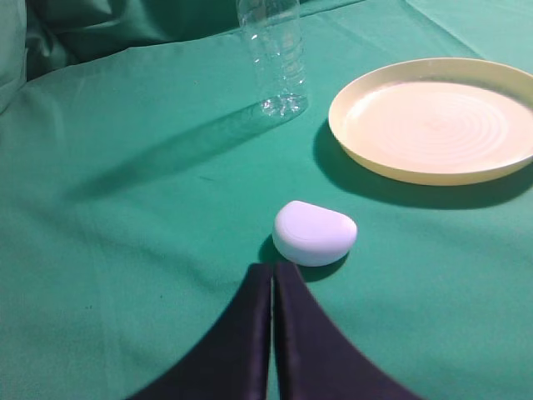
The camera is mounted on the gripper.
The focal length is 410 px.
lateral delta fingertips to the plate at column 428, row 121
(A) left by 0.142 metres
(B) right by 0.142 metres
B

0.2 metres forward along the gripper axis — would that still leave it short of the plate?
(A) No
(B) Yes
B

